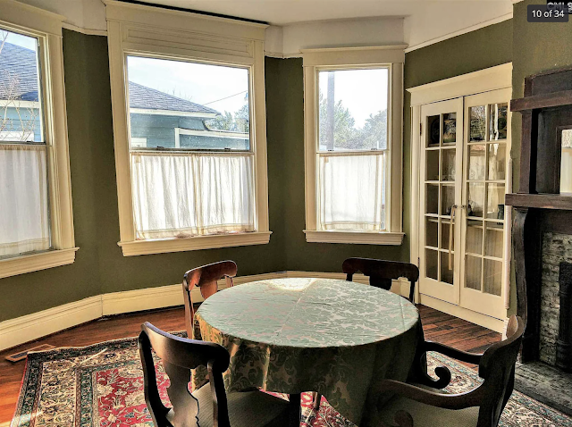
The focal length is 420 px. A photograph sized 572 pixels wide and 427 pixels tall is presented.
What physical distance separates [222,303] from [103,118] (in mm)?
2635

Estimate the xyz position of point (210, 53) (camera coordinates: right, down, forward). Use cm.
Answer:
(-77, -164, 430)

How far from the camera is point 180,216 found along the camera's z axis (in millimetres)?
4281

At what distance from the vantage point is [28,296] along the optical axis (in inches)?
138

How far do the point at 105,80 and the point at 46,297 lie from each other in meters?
2.01

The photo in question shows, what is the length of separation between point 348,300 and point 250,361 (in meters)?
0.69

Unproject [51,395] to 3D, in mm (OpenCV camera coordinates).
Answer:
(-1471, 1140, 2631)

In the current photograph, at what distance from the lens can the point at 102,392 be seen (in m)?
2.67

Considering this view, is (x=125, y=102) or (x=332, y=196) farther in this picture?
(x=332, y=196)

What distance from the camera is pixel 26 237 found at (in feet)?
11.5

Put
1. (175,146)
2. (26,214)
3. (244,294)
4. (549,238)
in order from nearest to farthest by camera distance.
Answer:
(244,294)
(549,238)
(26,214)
(175,146)

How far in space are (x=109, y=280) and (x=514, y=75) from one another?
3901mm

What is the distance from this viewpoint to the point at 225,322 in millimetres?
1847

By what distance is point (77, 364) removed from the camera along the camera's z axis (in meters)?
3.05

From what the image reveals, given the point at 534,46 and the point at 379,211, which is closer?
the point at 534,46

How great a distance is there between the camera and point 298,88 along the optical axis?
4652 mm

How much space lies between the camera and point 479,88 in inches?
144

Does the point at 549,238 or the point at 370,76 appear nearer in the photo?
the point at 549,238

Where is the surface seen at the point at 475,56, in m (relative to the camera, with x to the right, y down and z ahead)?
(1.68, -1.39, 3.71)

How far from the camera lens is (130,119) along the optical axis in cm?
403

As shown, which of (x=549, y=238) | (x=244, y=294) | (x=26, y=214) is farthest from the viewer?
(x=26, y=214)

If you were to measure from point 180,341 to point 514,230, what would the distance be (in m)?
2.49

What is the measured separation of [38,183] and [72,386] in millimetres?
1758
